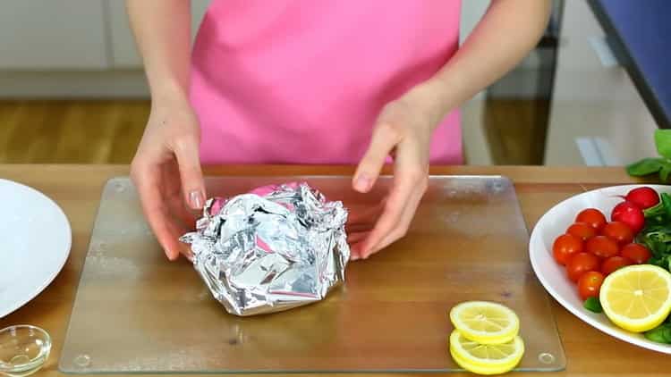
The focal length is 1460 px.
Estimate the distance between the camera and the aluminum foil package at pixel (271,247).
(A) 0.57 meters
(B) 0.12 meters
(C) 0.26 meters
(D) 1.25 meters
(D)
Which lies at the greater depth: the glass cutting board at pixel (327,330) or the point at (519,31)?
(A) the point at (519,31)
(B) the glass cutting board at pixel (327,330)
(A)
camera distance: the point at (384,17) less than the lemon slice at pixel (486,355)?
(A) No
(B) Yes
(A)
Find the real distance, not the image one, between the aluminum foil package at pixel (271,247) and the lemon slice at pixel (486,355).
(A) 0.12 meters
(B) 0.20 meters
(B)
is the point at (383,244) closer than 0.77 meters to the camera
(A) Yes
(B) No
(B)
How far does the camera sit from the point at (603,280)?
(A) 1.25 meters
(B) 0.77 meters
(A)
